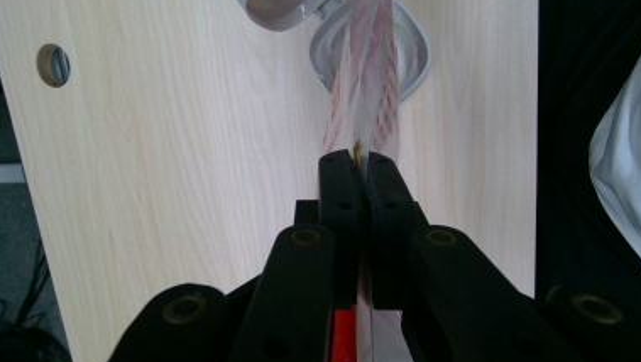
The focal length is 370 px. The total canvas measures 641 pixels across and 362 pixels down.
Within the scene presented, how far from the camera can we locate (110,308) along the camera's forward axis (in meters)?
0.487

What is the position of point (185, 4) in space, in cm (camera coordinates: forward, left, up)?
(37.9, 13.8, 18.1)

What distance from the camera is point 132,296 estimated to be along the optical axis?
0.474 m

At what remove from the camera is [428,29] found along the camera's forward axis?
32.5cm

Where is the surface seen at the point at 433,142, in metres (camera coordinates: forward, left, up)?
(0.343, -0.107, 0.036)

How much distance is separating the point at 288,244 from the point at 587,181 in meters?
0.422

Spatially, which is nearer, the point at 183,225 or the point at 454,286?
the point at 454,286

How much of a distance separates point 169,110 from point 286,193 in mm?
159

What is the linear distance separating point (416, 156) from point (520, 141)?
0.091 m

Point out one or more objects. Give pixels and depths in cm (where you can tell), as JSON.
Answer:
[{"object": "white garment", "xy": [638, 183], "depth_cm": 31.6}, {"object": "small white bin", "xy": [410, 56], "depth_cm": 24.3}, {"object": "bag", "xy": [362, 73]}]

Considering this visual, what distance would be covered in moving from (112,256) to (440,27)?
460 mm

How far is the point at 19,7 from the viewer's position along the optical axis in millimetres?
430

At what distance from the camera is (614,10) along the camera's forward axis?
341mm

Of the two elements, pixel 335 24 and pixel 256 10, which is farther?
pixel 335 24

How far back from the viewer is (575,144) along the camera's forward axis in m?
0.380

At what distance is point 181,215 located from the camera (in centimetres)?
43.0

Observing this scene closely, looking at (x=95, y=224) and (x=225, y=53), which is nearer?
(x=225, y=53)

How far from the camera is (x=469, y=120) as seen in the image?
33.2cm
